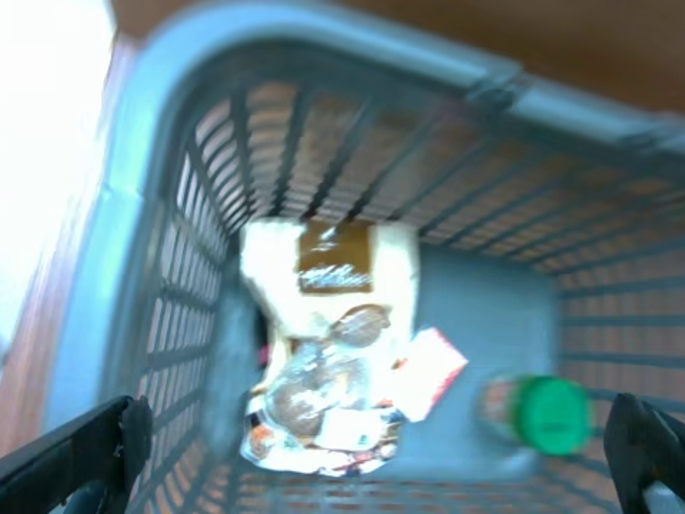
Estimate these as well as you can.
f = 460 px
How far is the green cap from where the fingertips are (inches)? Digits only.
14.3
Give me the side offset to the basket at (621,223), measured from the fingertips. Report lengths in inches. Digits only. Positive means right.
7.7
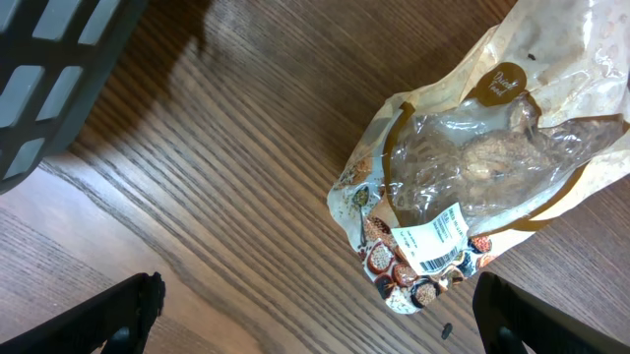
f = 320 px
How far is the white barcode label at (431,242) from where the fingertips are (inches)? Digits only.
4.1
